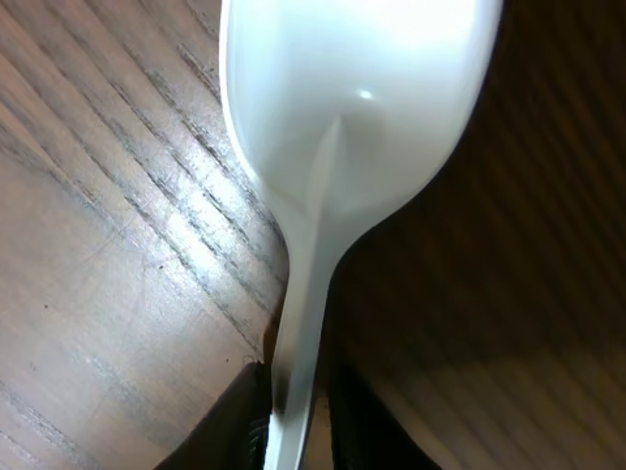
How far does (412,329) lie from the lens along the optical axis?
92 mm

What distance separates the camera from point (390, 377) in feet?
0.32

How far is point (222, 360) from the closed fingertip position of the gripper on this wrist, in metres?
0.02

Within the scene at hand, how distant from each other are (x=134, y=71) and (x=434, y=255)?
0.215 ft

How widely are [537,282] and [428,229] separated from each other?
0.03 metres

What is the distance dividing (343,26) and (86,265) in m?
0.07

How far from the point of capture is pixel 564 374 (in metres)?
0.09

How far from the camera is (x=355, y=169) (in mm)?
75

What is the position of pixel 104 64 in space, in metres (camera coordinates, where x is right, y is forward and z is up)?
(-0.038, 0.075, 0.031)

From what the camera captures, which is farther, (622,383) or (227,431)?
(622,383)

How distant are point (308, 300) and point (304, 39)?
0.166 ft

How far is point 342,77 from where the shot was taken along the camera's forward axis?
6.8 centimetres

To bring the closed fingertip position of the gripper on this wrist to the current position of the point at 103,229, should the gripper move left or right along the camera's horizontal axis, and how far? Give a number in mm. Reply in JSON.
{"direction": "left", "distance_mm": 40}

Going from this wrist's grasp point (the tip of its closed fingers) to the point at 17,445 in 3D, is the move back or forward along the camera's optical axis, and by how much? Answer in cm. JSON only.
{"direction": "forward", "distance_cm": 3.0}

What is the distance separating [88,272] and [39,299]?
0.02 m

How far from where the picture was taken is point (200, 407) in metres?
0.11

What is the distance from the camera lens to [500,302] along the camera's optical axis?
8.7 centimetres

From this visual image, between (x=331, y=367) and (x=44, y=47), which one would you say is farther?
(x=331, y=367)

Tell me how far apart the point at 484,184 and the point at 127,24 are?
0.225ft

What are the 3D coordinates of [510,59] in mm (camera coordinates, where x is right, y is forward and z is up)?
(31, 68, 28)

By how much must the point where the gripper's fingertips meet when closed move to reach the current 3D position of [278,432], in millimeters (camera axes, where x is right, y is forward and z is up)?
(-4, 14, -17)

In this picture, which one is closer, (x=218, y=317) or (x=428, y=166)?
(x=428, y=166)

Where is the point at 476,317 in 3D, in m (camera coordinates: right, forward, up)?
(0.034, 0.089, -0.017)

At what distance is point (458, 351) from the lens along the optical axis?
93 millimetres

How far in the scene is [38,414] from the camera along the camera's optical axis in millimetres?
118
